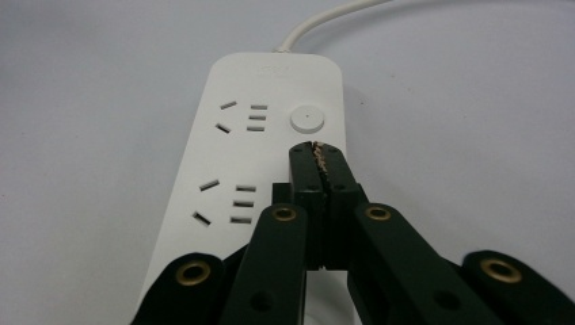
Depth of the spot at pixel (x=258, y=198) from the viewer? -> 10.6 cm.
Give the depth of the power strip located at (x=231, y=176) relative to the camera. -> 11.2 cm.
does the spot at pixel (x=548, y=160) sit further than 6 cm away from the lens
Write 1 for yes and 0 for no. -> 1
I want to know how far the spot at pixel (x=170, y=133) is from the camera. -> Depth: 16.3 cm.
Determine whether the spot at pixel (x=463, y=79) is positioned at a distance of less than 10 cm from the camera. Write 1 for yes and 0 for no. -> 0
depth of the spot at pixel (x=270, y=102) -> 13.4 cm or so.
